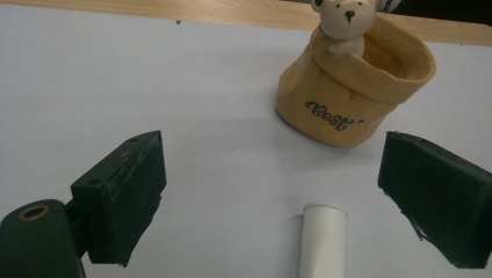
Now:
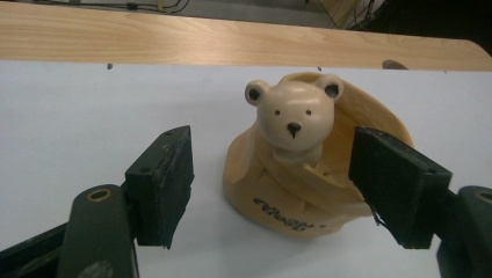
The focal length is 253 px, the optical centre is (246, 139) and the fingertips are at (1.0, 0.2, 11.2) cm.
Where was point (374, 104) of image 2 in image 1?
[402, 33]
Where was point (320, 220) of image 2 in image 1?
[360, 113]
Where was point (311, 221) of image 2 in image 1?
[352, 116]
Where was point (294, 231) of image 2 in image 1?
[336, 131]
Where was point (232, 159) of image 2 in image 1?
[285, 80]
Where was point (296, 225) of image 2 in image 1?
[339, 123]
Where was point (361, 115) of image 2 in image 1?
[390, 42]
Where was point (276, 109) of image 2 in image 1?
[337, 4]
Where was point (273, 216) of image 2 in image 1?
[321, 116]
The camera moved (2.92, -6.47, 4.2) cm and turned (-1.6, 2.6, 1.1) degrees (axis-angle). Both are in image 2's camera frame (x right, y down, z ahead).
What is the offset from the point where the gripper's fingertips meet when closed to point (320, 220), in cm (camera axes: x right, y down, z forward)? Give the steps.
Match in image 1: (360, 113)
Lens distortion: small
With the camera's turn undone = (360, 113) rotated by (1.6, -2.6, -1.1) degrees = (346, 104)
Shift in y = 104 - 220 = -116 px
Pixels from centre = 104 - 139 = -35 px
Depth = (focal length · move down - pixels from centre · move ahead) / shift = (253 · (-6.47) - (-35) · 4.2) / (-116) = (-1636.91 - (-147)) / (-116) = -1489.91 / (-116) = 12.8 cm
Right of the camera = (x - centre x) · depth / focal length = (320 - 246) · 12.8 / 253 = 3.7 cm
Down from the camera = (y - centre y) · depth / focal length = (220 - 139) · 12.8 / 253 = 4.1 cm
Offset = (right, down, depth) - fingertips = (3.7, 4.1, 12.8) - (1.0, 0.2, 11.2) = (2.7, 3.9, 1.6) cm
Between the fingers? no
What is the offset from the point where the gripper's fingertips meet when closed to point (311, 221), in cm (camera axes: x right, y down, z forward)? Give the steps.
Match in image 1: (352, 116)
Lens distortion: small
With the camera's turn undone = (352, 116) rotated by (1.6, -2.6, -1.1) degrees = (339, 107)
Shift in y = 107 - 221 = -114 px
Pixels from centre = 107 - 139 = -32 px
Depth = (focal length · move down - pixels from centre · move ahead) / shift = (253 · (-6.47) - (-32) · 4.2) / (-114) = (-1636.91 - (-134.4)) / (-114) = -1502.51 / (-114) = 13.2 cm
Right of the camera = (x - centre x) · depth / focal length = (311 - 246) · 13.2 / 253 = 3.4 cm
Down from the camera = (y - centre y) · depth / focal length = (221 - 139) · 13.2 / 253 = 4.3 cm
Offset = (right, down, depth) - fingertips = (3.4, 4.3, 13.2) - (1.0, 0.2, 11.2) = (2.4, 4.1, 2.0) cm
Between the fingers? no
